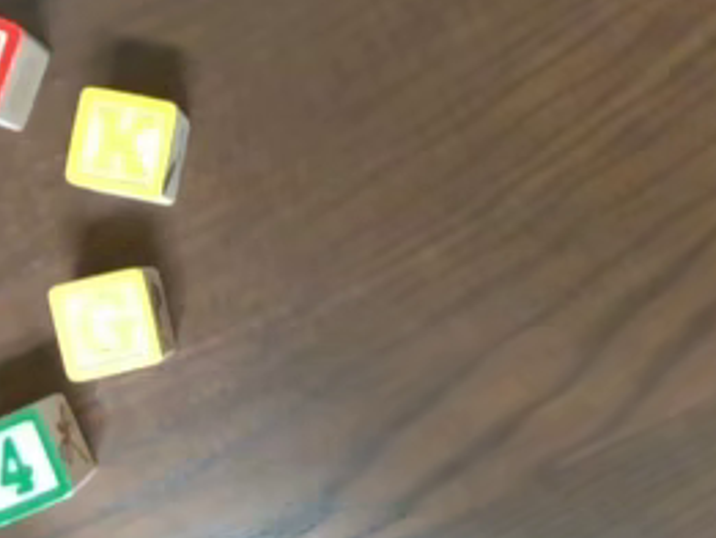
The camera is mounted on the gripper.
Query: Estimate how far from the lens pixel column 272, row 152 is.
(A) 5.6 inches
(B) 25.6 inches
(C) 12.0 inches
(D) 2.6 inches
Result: (C) 12.0 inches
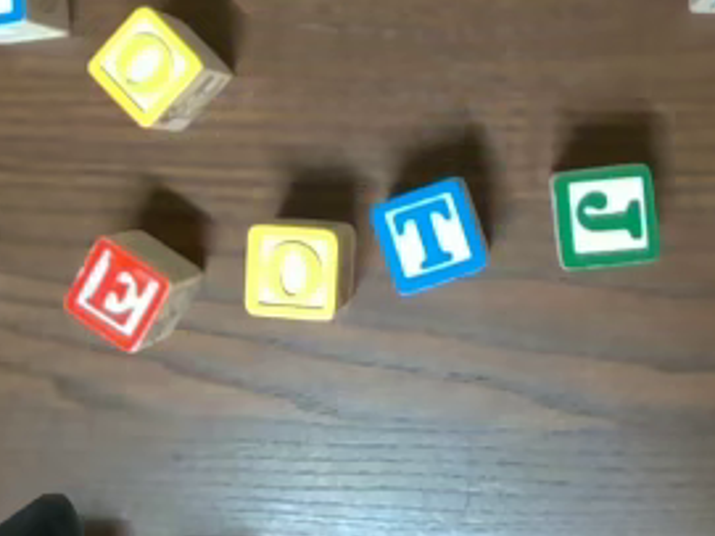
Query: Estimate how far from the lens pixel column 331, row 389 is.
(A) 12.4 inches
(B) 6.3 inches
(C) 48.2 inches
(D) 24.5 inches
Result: (A) 12.4 inches
